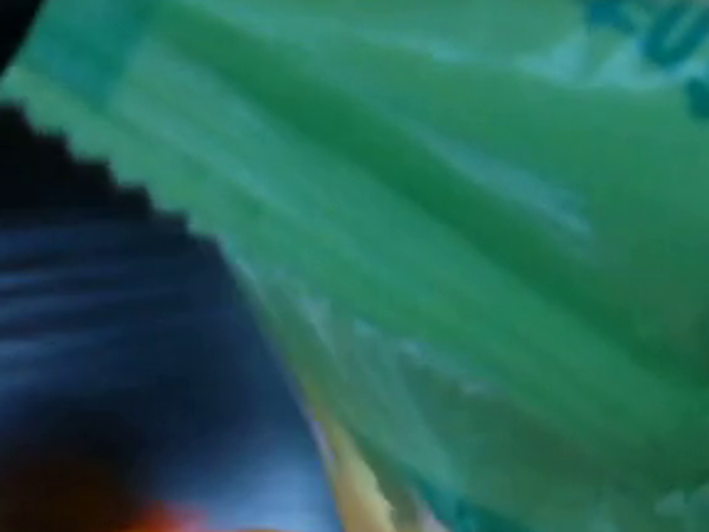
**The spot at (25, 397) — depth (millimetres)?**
212 millimetres.

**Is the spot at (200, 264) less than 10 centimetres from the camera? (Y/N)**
N.

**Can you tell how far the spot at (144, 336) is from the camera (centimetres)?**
23.2 centimetres.

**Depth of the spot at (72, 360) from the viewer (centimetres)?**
21.9 centimetres.

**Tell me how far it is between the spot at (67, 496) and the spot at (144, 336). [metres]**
0.027 metres.

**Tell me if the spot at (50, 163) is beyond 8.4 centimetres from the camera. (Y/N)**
Y.

